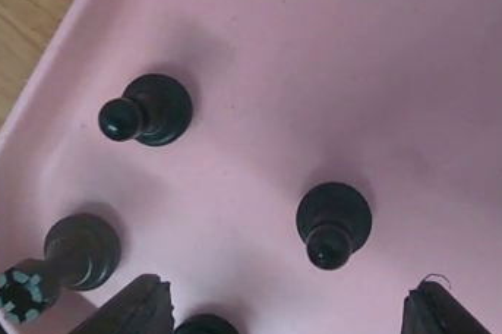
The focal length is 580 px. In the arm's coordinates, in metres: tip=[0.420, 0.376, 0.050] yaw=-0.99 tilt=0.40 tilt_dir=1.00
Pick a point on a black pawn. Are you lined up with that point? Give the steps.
Black pawn: at (330, 223)
Where the gripper would land: (316, 253)
Gap right in the image ~ 0.005 m
Gap up in the image ~ 0.011 m
Image right, in the arm's axes = (cos(yaw), sin(yaw)) = (cos(-0.99), sin(-0.99)) = (0.549, -0.836)
Image up, in the arm's axes = (-sin(yaw), cos(yaw)) = (0.836, 0.549)
Move = gap right * image right + gap up * image up = 0.005 * (0.549, -0.836) + 0.011 * (0.836, 0.549) = (0.012, 0.002) m
Goal = tip + move = (0.420, 0.376) + (0.012, 0.002) = (0.432, 0.378) m
Distance to move = sqrt(0.012**2 + 0.002**2) = 0.012 m
Lined up (within 0.02 m)? 0.012 < 0.02, so yes
